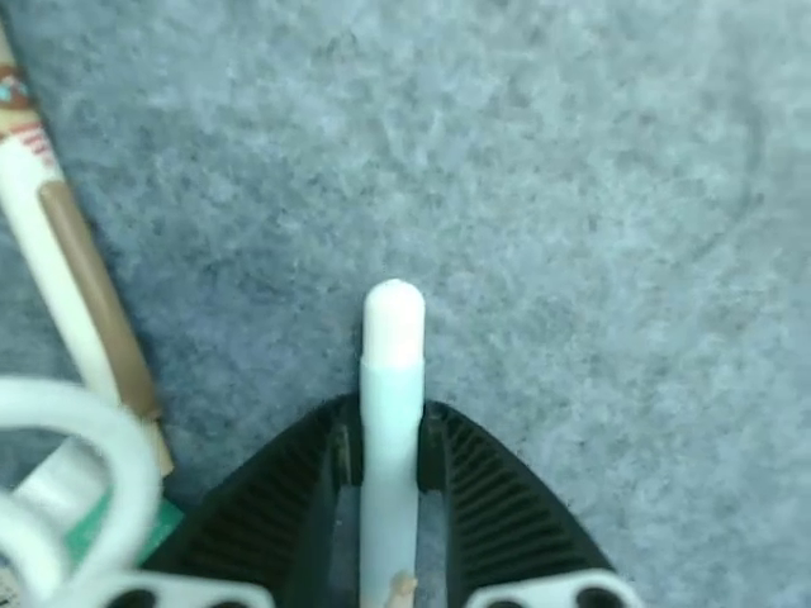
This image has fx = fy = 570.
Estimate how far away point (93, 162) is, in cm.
10.3
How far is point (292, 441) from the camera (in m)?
0.10
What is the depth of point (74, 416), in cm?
9.8
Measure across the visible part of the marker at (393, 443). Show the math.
Real size ≈ 1.1 cm
Endpoints: (364, 443), (417, 443)
Size in the image = 417 - 364 = 53 px
